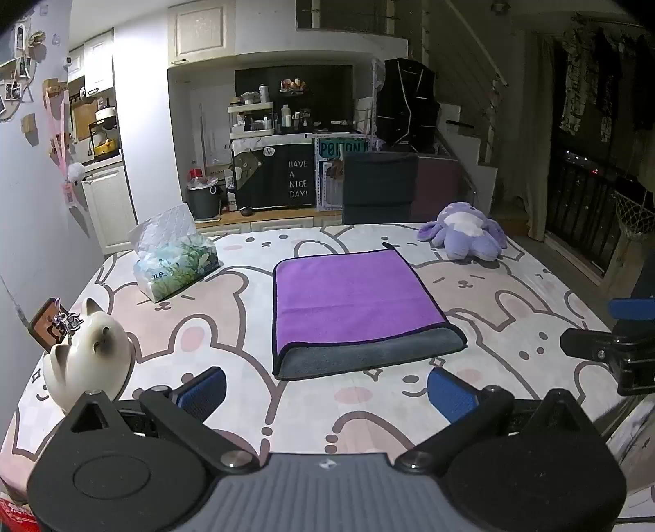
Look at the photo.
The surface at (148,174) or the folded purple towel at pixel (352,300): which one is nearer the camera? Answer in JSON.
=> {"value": "folded purple towel at pixel (352,300)"}
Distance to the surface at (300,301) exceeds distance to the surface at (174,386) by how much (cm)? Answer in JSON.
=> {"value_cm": 15.9}
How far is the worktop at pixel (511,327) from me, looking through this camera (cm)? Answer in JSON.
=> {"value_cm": 49.5}
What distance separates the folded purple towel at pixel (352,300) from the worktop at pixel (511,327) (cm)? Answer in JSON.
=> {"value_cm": 30.8}
